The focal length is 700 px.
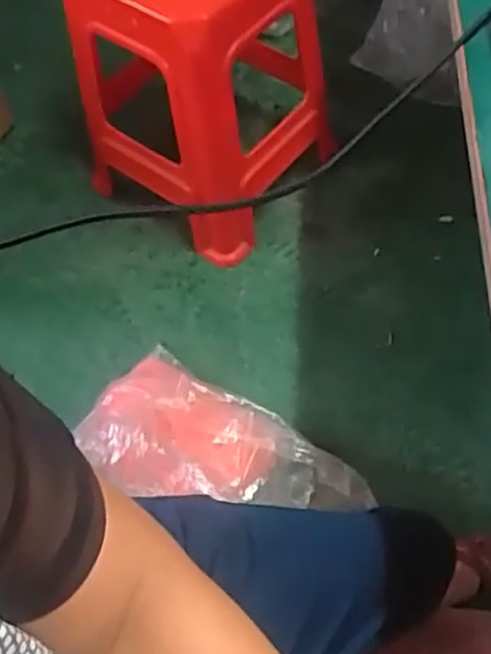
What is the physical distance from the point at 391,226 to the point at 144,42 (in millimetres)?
617

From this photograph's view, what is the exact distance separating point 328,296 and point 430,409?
0.306 meters

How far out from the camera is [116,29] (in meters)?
1.179

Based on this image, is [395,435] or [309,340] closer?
[395,435]

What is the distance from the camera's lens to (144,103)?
66.81 inches

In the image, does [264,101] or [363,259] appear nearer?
[363,259]

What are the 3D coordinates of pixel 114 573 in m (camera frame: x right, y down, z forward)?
(-0.058, 0.110, 0.315)

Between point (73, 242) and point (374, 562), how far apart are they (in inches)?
43.53

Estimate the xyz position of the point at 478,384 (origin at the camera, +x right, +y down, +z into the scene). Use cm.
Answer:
(41.7, 10.4, 122.7)

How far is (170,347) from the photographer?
1.320 meters

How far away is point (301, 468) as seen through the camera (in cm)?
106.7

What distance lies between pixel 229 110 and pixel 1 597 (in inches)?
40.96

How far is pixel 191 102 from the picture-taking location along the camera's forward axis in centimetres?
119.0

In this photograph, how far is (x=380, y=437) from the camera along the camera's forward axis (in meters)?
1.193

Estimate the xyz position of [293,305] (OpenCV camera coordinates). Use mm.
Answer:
(94, -43, 1368)

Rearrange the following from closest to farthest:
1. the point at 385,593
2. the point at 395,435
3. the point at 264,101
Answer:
1. the point at 385,593
2. the point at 395,435
3. the point at 264,101

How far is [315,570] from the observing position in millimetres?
568

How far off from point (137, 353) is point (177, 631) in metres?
1.039

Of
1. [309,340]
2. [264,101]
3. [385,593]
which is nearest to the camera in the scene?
[385,593]

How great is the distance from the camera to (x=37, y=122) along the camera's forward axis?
1.762 m

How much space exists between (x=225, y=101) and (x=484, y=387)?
674 millimetres

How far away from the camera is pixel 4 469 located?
0.887 feet

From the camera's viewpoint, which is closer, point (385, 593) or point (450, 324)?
point (385, 593)
